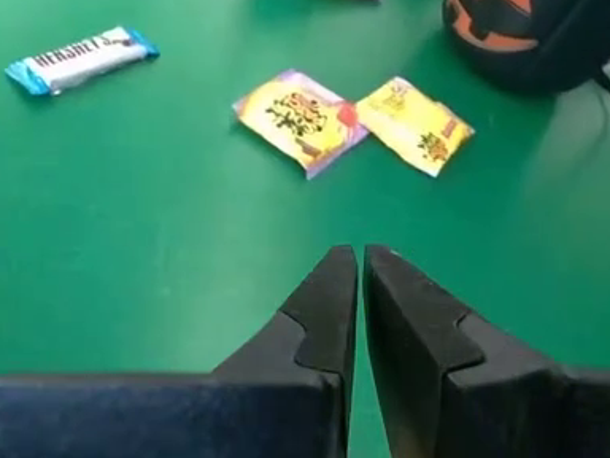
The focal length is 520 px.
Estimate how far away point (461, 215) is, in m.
0.35
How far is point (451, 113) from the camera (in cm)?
41.0
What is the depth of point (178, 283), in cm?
27.1
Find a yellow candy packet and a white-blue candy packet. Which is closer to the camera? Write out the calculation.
Yellow candy packet: pixel (410, 121), depth ≈ 38.6 cm
White-blue candy packet: pixel (50, 72), depth ≈ 32.0 cm
Compare the depths: 32.0 < 38.6
Closer to the camera: white-blue candy packet
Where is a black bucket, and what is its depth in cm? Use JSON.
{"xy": [552, 2], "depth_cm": 37.0}
